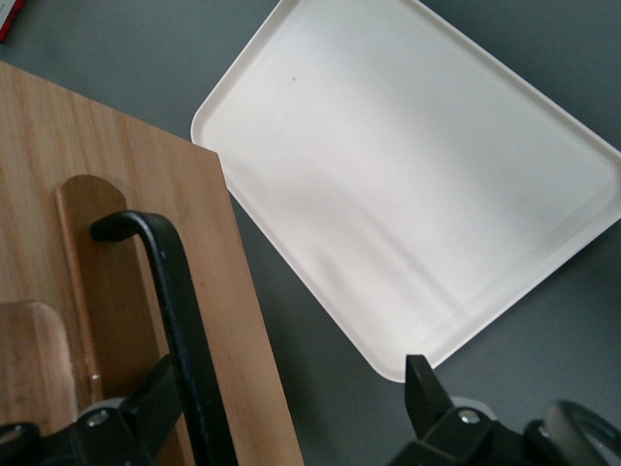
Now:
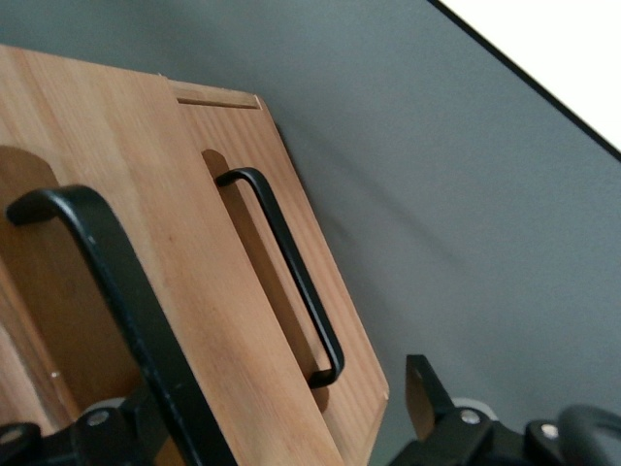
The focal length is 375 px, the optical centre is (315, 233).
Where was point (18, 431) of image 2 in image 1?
on the gripper
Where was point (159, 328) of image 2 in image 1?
on the gripper
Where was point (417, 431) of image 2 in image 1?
on the gripper
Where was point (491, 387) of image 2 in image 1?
out of view
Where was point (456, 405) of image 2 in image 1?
on the gripper
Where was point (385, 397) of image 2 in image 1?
out of view
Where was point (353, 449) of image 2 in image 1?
out of view
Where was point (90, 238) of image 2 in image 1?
on the gripper
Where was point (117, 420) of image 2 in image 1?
on the gripper
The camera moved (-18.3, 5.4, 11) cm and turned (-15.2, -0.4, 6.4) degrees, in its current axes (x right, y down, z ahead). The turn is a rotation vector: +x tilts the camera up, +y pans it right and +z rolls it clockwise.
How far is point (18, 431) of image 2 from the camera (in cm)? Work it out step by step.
Match in image 1: it moves with the camera, so can't triangulate
Estimated depth ≈ 9.1 cm
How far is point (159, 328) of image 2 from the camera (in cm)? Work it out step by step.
Match in image 1: it moves with the camera, so can't triangulate
Estimated depth ≈ 11.0 cm
